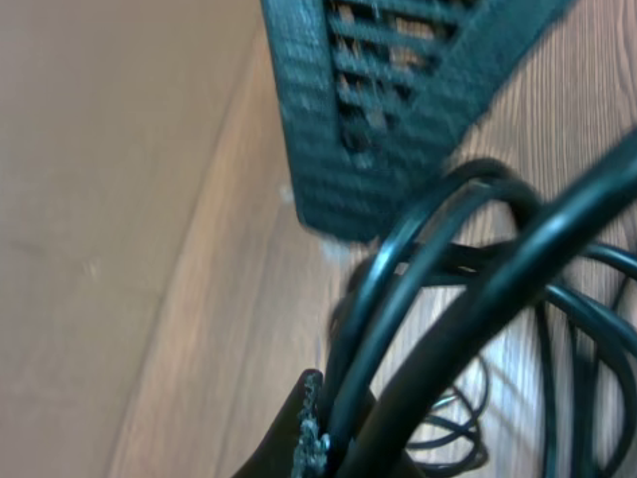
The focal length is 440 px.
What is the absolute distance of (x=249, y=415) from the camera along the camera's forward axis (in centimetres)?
48.3

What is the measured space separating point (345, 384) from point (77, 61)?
0.578 m

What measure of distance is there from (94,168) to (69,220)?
0.229 ft

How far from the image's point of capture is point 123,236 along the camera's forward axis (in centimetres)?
57.4

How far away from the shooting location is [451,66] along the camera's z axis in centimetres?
6.1

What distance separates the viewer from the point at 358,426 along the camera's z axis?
71 mm

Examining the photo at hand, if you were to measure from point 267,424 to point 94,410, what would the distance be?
0.230 metres

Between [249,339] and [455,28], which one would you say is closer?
[455,28]

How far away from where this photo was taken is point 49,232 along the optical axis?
0.500 metres

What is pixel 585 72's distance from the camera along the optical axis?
17.52 inches

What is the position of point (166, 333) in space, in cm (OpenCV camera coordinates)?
(-20.3, 12.6, 59.5)

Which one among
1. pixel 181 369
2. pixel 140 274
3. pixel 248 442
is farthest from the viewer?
pixel 140 274

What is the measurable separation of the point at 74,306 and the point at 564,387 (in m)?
0.519

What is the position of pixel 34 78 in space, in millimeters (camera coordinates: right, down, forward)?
(-306, -173, 485)

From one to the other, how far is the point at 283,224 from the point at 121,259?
0.212m

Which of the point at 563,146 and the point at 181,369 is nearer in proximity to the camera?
the point at 563,146

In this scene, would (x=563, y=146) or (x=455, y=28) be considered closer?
(x=455, y=28)

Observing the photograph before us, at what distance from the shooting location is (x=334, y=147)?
0.235 feet

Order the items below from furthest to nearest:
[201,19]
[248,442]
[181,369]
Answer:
1. [201,19]
2. [181,369]
3. [248,442]

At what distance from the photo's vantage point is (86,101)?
0.533 meters

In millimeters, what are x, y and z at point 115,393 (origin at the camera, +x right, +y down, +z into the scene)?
(-257, 196, 564)

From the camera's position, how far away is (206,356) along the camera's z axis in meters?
0.546

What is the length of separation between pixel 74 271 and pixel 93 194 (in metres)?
0.094
